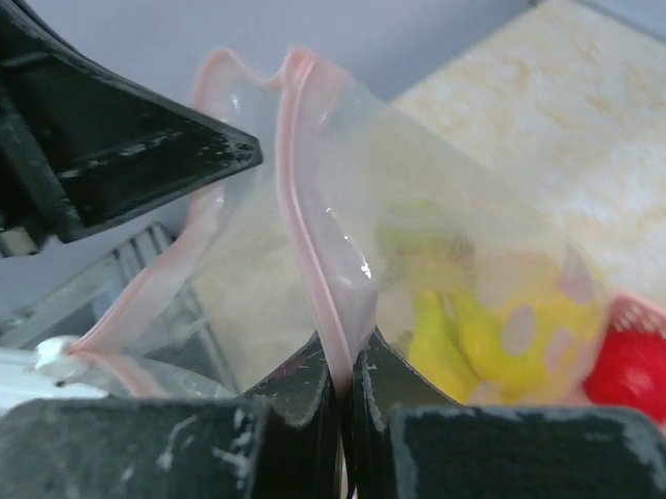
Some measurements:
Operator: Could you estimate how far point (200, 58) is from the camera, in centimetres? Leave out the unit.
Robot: 55.6
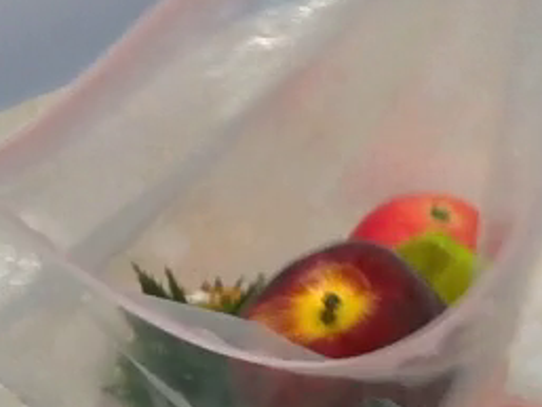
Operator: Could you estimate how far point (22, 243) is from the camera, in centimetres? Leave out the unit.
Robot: 24.3
